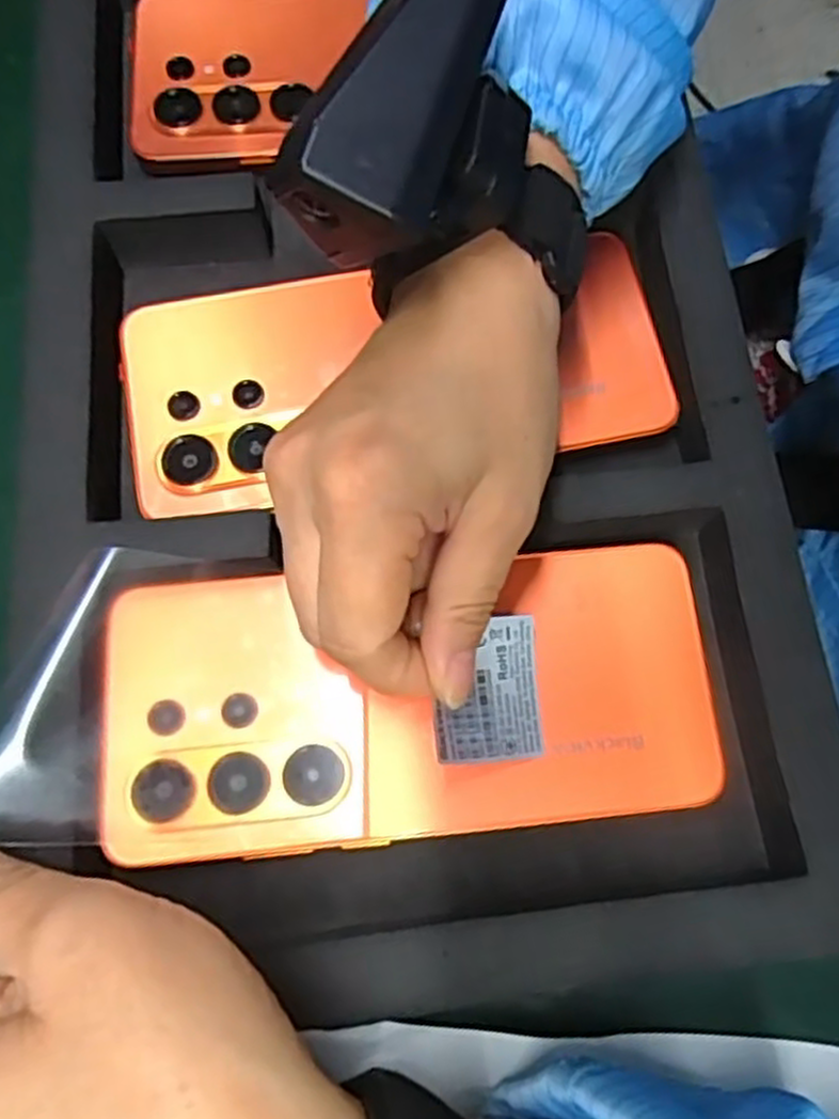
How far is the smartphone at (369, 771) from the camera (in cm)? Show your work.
Opposite edges: (100, 731), (709, 680)
Physical size parallel to the image plane ≈ 17.5 cm
Size in the image = √((709 − 100)² + (731 − 680)²) = 611 px
Focal length ≈ 810 px
Depth = focal length × physical size ÷ size in the image = 810 × 17.5 ÷ 611 = 23.2 cm
